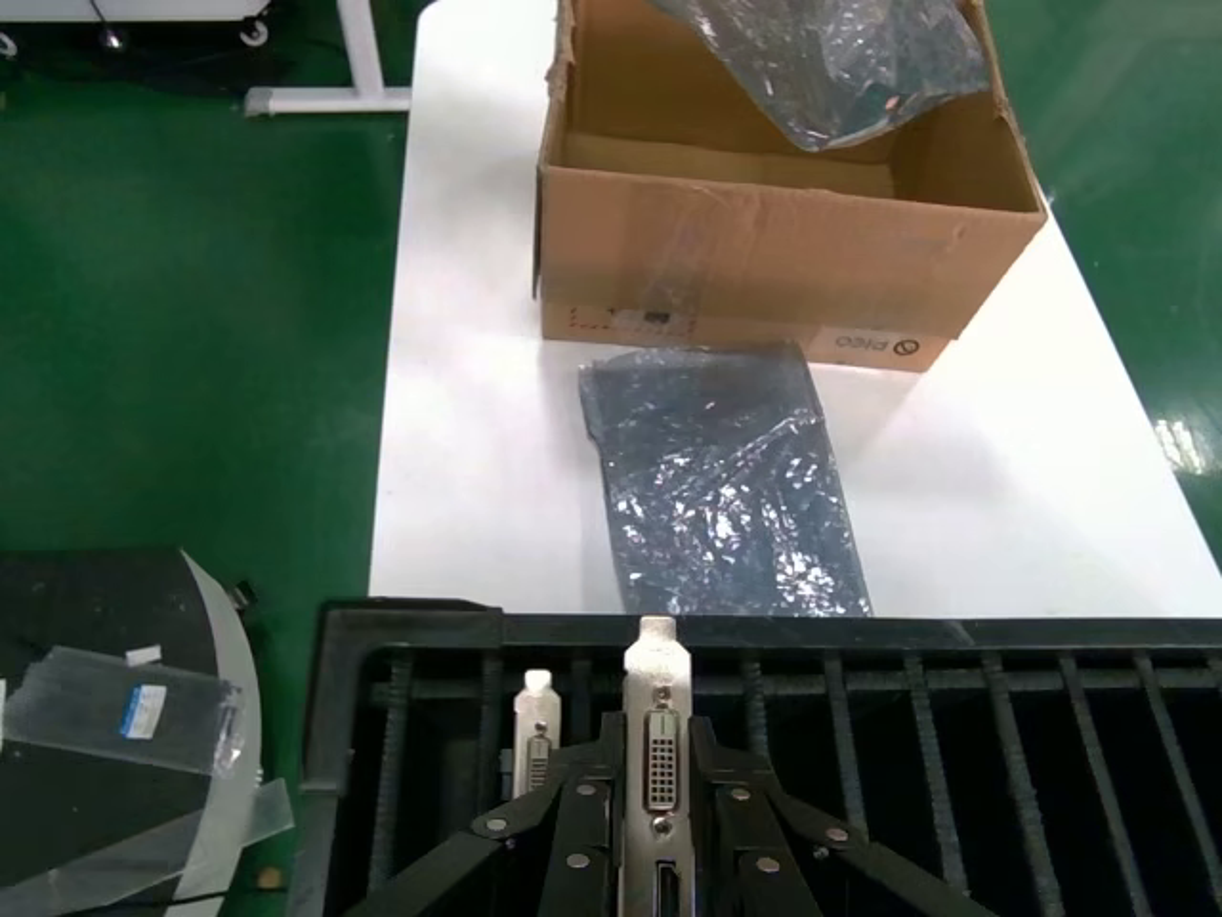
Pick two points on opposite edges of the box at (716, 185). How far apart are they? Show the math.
Actual size ≈ 31.2 cm
Edges: (539, 185), (1035, 185)
Size in pixels = 1035 - 539 = 496 px
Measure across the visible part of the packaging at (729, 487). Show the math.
Actual size ≈ 16.3 cm
Edges: (608, 512), (834, 466)
Size in pixels = √((834 - 608)² + (512 - 466)²) = 231 px
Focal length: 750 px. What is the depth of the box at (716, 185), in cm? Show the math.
Distance = focal length × actual size / size in pixels = 750 × 31.2 / 496 = 47.2 cm
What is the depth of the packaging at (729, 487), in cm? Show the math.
Distance = focal length × actual size / size in pixels = 750 × 16.3 / 231 = 52.9 cm
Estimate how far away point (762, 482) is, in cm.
51.5
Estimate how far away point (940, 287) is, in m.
0.51
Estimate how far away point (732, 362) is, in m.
0.56
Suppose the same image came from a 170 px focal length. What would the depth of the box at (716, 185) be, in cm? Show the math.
Distance = focal length × actual size / size in pixels = 170 × 31.2 / 496 = 10.7 cm
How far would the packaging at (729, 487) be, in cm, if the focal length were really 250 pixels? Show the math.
Distance = focal length × actual size / size in pixels = 250 × 16.3 / 231 = 17.6 cm
